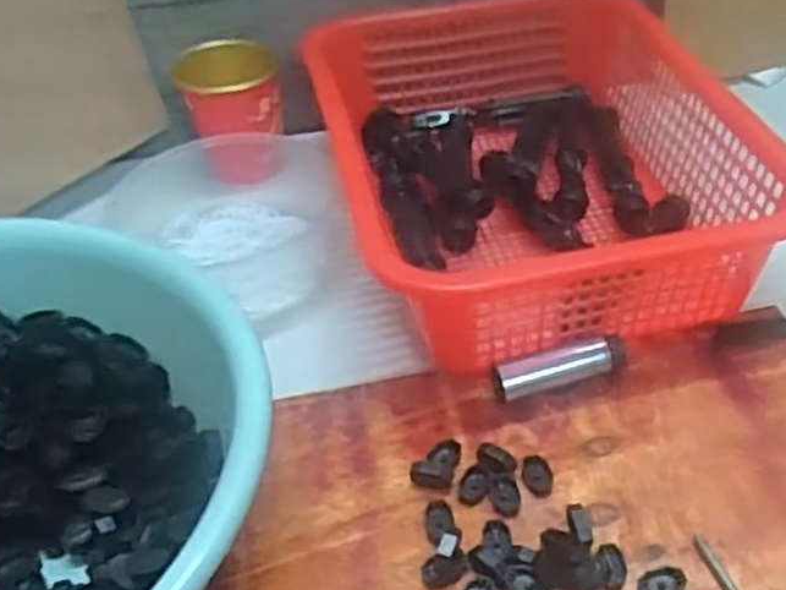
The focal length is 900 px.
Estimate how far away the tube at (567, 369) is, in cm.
50.1
